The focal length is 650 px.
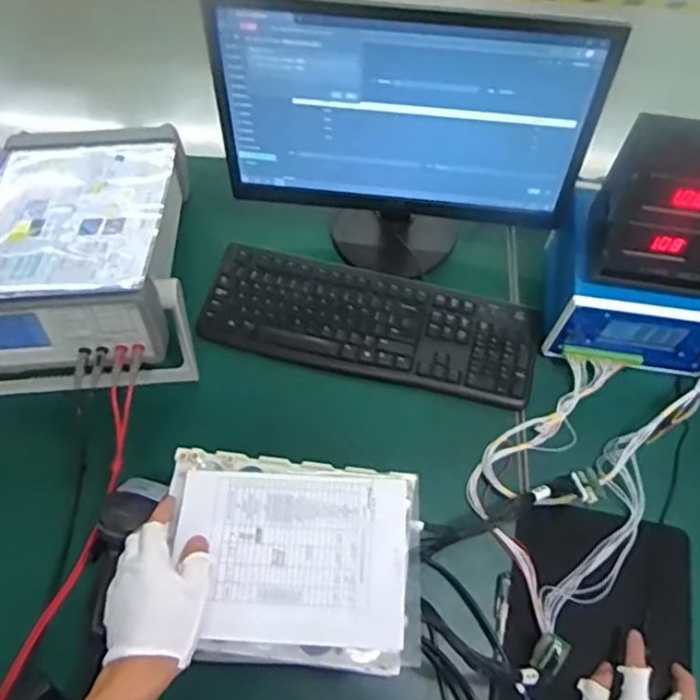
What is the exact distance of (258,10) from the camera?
2.200 feet

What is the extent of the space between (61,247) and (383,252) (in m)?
0.431

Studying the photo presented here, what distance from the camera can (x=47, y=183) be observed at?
81.1 cm

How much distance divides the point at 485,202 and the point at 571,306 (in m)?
0.184

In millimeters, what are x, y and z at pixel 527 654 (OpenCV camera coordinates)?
(186, 320, 682)

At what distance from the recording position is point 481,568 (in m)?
0.737

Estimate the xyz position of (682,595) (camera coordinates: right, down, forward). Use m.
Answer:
(0.364, 0.268, 0.705)

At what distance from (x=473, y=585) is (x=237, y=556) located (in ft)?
0.951

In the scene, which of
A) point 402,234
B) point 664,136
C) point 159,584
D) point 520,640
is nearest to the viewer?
point 159,584

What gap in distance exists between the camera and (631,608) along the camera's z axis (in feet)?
2.325

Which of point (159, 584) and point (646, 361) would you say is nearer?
point (159, 584)

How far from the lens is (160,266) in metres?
0.745

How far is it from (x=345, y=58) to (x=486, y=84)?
0.516 feet

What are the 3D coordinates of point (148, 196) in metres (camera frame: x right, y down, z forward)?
(-0.244, -0.185, 0.792)

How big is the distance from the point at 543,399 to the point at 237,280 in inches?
17.05

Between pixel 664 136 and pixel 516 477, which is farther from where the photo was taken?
pixel 516 477

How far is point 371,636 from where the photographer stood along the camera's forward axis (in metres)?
0.554

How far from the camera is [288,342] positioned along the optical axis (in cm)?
85.0

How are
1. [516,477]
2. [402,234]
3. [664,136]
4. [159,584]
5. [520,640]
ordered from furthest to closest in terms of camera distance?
[402,234], [516,477], [520,640], [664,136], [159,584]

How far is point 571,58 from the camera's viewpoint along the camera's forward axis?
0.671 m

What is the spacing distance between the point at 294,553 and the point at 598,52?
1.904 ft

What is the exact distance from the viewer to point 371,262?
3.116 ft
